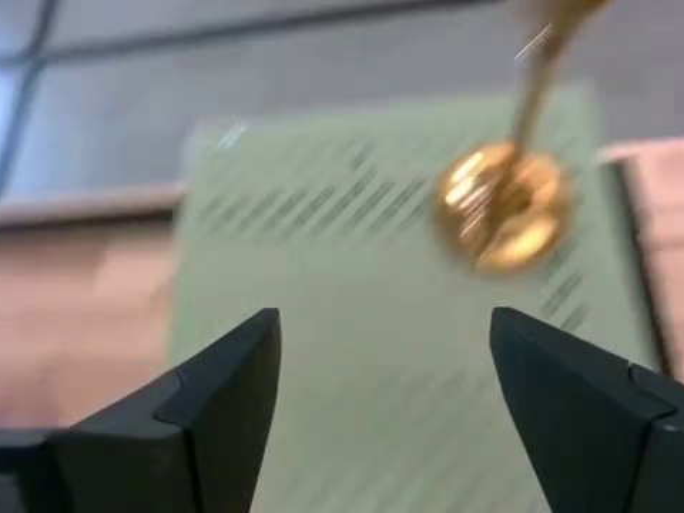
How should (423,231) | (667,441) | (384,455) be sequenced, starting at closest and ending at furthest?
(667,441) → (384,455) → (423,231)

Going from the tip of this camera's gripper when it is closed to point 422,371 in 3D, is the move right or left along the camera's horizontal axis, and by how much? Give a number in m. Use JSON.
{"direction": "right", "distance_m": 0.025}

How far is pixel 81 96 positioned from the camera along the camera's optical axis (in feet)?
5.494

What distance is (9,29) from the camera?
185.5 centimetres

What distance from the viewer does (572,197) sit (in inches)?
9.12

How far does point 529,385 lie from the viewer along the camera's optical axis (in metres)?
0.089

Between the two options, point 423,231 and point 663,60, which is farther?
point 663,60

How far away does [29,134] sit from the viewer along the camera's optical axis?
1654 mm

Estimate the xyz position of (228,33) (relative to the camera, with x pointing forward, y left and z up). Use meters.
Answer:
(1.665, 0.405, 0.801)

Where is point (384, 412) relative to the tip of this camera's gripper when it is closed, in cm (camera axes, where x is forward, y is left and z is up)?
(10.7, -0.7, -5.5)

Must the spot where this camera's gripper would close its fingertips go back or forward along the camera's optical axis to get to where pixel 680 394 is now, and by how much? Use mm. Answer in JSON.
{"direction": "back", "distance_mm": 43}

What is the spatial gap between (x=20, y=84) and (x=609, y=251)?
83.54 inches

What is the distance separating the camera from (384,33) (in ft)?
5.100

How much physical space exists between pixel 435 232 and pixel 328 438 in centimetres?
11.3

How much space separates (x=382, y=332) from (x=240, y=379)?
15.8 cm

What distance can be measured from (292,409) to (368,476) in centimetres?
4.6

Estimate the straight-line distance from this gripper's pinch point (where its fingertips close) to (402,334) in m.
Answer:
0.120

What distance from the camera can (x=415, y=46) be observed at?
1518mm

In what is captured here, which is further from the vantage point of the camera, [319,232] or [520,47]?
[520,47]

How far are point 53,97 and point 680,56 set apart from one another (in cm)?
209.9

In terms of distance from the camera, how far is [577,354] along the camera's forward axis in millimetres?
79

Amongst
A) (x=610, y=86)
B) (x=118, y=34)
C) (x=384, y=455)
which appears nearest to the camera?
(x=384, y=455)

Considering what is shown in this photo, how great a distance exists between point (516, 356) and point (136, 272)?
1.337 ft

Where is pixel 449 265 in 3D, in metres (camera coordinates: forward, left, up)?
(0.233, -0.054, -0.005)

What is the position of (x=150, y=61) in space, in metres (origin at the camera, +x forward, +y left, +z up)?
(1.676, 0.690, 0.702)

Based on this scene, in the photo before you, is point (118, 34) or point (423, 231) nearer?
point (423, 231)

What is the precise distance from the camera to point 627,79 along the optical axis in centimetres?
136.2
